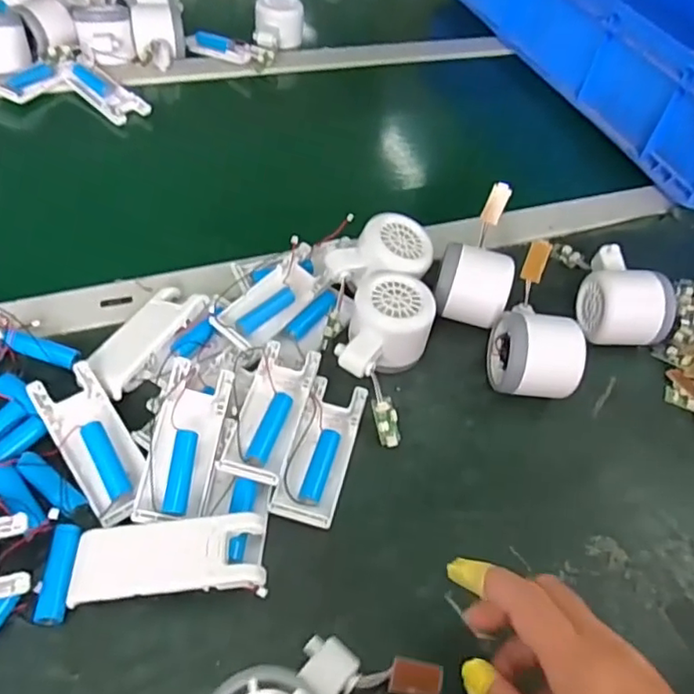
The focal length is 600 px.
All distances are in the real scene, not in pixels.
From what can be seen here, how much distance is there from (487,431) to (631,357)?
0.152 meters

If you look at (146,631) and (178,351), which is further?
(178,351)

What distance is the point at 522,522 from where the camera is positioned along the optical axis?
0.382 m

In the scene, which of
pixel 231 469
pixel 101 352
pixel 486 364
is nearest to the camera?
pixel 231 469

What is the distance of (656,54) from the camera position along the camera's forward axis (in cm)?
59.9

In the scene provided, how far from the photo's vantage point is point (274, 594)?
338 mm

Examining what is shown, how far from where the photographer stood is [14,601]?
1.036 feet

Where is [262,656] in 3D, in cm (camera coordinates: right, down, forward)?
(-4.5, 16.4, 31.8)

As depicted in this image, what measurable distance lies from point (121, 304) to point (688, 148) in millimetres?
549

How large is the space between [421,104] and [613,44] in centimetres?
30.9

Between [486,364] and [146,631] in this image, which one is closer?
[146,631]

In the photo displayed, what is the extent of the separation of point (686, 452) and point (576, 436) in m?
0.080

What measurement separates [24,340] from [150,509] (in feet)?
0.489

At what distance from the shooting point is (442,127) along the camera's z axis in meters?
0.894

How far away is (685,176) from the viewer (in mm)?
600

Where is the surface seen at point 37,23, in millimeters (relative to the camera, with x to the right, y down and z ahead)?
(-326, -340, 631)

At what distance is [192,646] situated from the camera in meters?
0.318

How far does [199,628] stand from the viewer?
323 millimetres

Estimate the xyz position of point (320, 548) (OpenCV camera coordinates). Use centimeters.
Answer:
(-1.6, 12.1, 35.8)

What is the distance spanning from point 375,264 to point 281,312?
7.9 cm

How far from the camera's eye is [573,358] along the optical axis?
0.416m

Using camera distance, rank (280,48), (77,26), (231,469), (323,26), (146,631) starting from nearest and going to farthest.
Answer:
(146,631)
(231,469)
(77,26)
(280,48)
(323,26)
